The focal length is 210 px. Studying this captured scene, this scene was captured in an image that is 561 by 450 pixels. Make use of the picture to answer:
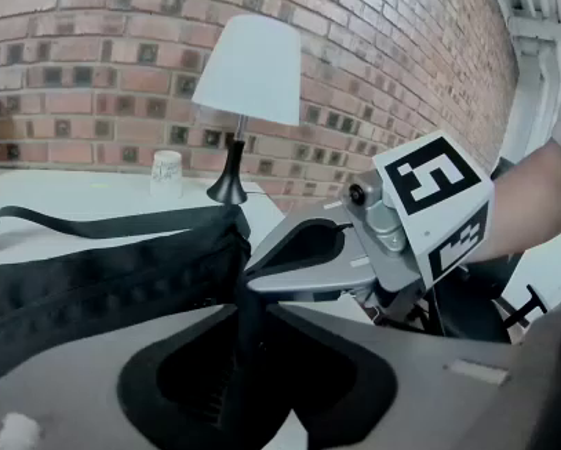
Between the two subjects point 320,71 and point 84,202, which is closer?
point 84,202

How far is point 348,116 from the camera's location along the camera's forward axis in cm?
62.1

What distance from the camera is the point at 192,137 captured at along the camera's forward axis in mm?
454

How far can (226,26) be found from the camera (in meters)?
0.26

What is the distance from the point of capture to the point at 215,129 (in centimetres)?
47.0

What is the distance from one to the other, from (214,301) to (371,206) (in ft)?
0.54

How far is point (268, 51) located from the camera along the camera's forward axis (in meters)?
0.27

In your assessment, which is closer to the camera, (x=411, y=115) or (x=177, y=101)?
(x=177, y=101)

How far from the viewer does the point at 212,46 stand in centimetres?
35.4

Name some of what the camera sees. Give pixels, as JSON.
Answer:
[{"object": "brick wall", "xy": [79, 22]}]

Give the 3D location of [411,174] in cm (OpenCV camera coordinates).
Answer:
(9.3, -3.3, 13.5)

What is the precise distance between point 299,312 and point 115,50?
1.850ft

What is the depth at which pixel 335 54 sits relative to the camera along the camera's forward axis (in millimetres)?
485

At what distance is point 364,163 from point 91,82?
887mm

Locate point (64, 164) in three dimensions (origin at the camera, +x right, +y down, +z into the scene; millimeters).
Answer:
(-523, -137, 331)

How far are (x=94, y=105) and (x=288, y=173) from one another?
56.1cm

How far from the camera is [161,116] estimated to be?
394mm

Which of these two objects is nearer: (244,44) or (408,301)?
(408,301)
